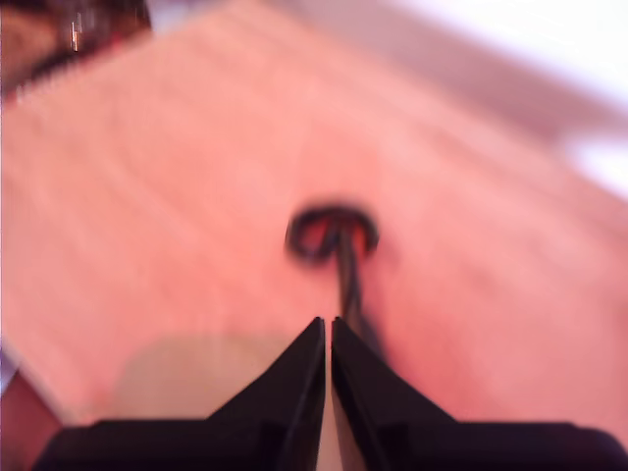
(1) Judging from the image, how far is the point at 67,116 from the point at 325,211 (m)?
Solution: 0.165 m.
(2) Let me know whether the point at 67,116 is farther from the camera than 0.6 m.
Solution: No.
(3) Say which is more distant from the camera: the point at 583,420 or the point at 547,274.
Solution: The point at 547,274.
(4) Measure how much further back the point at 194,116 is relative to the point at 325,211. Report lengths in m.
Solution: 0.057 m.
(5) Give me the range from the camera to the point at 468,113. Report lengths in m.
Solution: 0.279 m.
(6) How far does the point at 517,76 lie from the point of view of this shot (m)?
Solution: 0.382 m.
